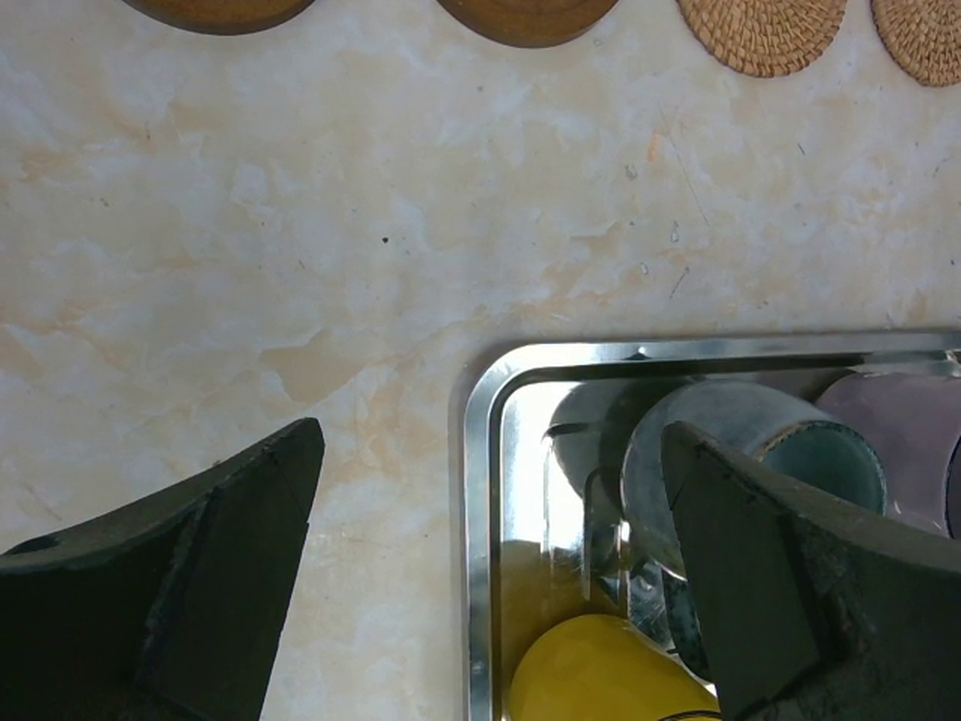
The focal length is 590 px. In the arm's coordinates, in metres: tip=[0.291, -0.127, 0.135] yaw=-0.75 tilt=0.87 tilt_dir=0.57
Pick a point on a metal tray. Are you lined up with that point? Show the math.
Metal tray: at (551, 413)
Where the gripper would land if lowered vertically: (420, 396)
Gap right in the picture ≈ 0.064 m
Gap up in the picture ≈ -0.010 m
Picture right, in the arm's axes = (cos(yaw), sin(yaw)) = (cos(-0.75), sin(-0.75)) = (0.732, -0.682)
Picture up, in the arm's axes = (-sin(yaw), cos(yaw)) = (0.682, 0.732)
Move = gap right · picture right + gap up · picture up = 0.064 · (0.732, -0.682) + (-0.010) · (0.682, 0.732) = (0.040, -0.051) m
Goal = tip + move = (0.291, -0.127) + (0.040, -0.051) = (0.331, -0.178) m
Length of the move = √(0.040² + (-0.051)²) = 0.065 m
Lined up (within 0.02 m)? 0.065 ≥ 0.02, so no
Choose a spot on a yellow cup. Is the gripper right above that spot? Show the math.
Yellow cup: at (592, 669)
Where the gripper would land if lowered vertically: (420, 396)
Gap right in the picture ≈ 0.068 m
Gap up in the picture ≈ -0.117 m
Picture right, in the arm's axes = (cos(yaw), sin(yaw)) = (cos(-0.75), sin(-0.75)) = (0.732, -0.682)
Picture up, in the arm's axes = (-sin(yaw), cos(yaw)) = (0.682, 0.732)
Move = gap right · picture right + gap up · picture up = 0.068 · (0.732, -0.682) + (-0.117) · (0.682, 0.732) = (-0.030, -0.132) m
Goal = tip + move = (0.291, -0.127) + (-0.030, -0.132) = (0.261, -0.259) m
Length of the move = √((-0.030)² + (-0.132)²) = 0.135 m
Lined up (within 0.02 m)? 0.135 ≥ 0.02, so no
